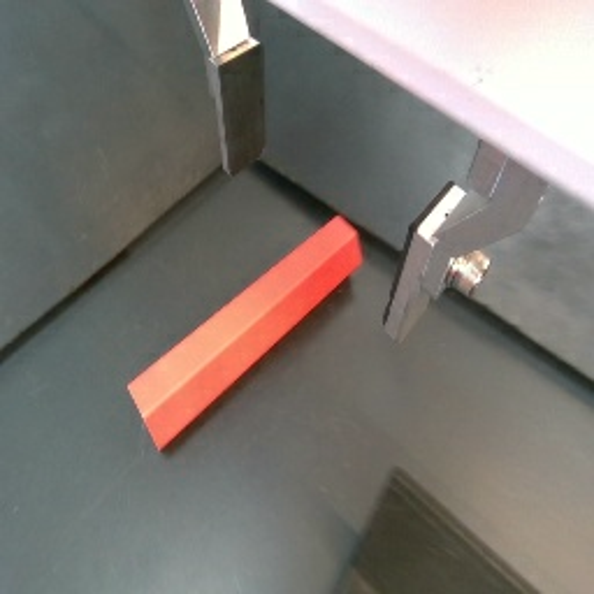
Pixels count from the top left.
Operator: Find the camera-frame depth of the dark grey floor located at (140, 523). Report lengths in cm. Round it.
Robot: Estimated at 17 centimeters.
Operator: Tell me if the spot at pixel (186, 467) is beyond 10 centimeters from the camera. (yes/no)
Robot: Yes.
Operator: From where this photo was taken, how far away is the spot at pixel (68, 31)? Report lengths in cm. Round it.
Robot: Roughly 23 centimeters.
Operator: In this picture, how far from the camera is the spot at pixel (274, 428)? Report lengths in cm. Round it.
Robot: That's 20 centimeters.
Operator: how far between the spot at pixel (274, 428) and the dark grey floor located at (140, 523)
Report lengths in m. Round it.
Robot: Best guess: 0.07 meters.
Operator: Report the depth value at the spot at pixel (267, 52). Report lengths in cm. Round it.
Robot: It's 30 centimeters away.
